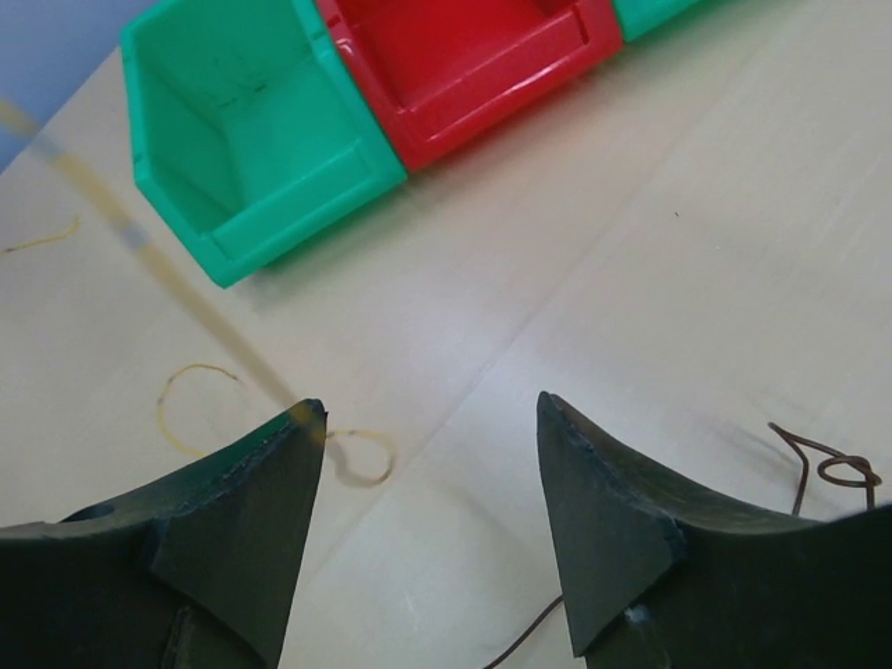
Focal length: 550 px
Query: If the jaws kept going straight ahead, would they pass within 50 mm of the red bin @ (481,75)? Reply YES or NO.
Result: YES
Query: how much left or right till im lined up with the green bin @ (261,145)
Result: Left by 11.9 cm
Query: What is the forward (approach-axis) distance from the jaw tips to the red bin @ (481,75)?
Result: ~18.3 cm
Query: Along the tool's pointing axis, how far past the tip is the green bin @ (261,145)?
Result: ~25.4 cm
